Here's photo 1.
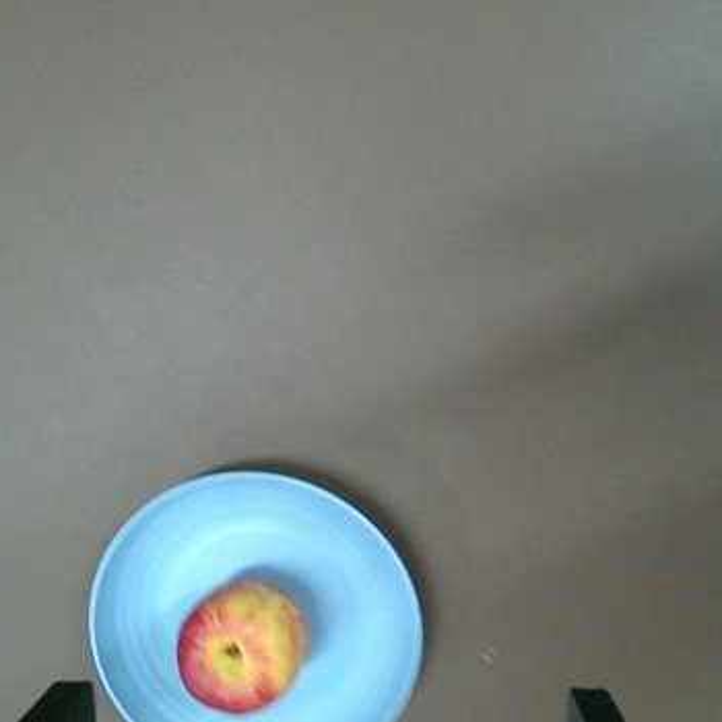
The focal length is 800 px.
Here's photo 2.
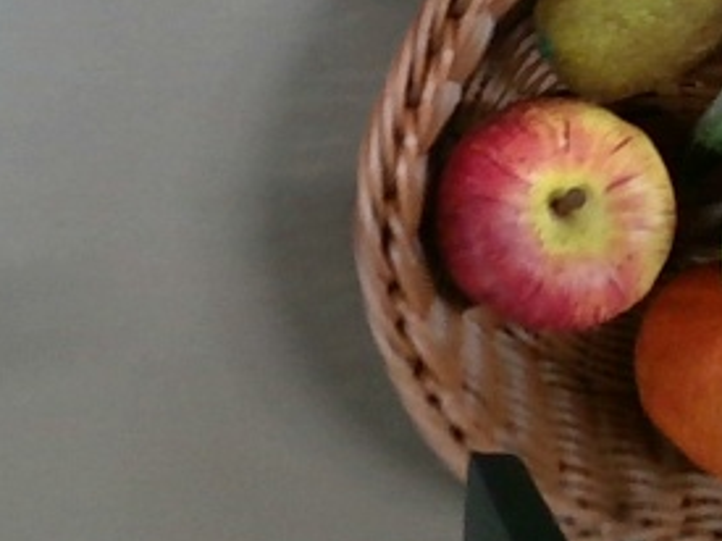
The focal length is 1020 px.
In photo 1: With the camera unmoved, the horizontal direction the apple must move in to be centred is right.
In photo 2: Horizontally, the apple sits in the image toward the right.
